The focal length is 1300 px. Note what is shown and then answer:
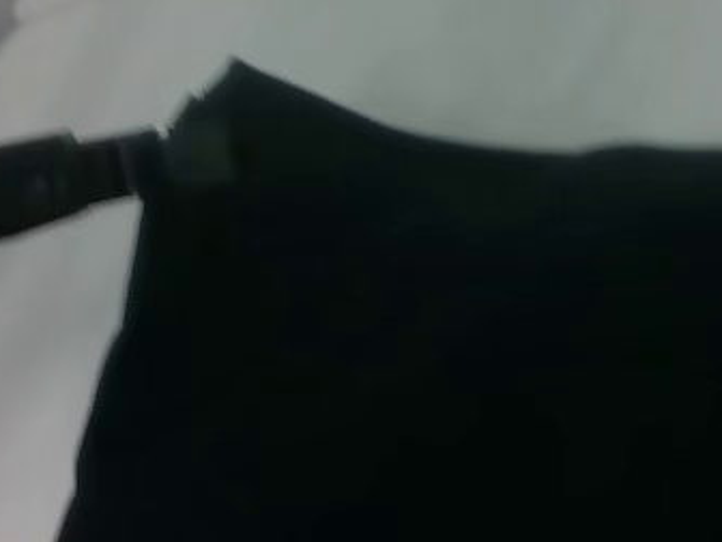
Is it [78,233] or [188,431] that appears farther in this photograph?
[78,233]

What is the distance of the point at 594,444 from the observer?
312mm

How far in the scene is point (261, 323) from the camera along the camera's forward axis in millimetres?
429

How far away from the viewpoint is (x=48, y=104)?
72.5 centimetres

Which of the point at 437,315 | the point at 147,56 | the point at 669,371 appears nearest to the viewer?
the point at 669,371

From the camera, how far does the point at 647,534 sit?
0.291 metres

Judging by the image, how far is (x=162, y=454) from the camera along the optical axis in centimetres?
43.3

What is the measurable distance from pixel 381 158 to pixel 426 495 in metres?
0.127

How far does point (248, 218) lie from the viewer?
17.65 inches

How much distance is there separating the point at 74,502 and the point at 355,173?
0.506 ft

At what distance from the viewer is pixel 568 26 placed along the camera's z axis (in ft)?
1.351

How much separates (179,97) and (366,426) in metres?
0.281

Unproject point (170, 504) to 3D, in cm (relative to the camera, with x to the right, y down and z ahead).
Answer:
(-6.0, 7.4, 41.8)

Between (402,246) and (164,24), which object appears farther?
(164,24)

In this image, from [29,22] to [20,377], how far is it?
0.332 meters

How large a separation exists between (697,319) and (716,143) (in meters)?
0.058

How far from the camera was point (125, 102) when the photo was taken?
647 millimetres

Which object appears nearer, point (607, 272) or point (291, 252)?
point (607, 272)

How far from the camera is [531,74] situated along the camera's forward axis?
1.356 feet

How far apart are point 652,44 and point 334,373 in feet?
0.445

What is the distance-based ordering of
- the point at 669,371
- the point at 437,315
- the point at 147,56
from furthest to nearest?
the point at 147,56
the point at 437,315
the point at 669,371

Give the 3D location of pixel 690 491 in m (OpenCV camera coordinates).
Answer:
(0.073, 0.049, 0.288)

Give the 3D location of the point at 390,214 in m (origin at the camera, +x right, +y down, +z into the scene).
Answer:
(0.009, -0.018, 0.408)
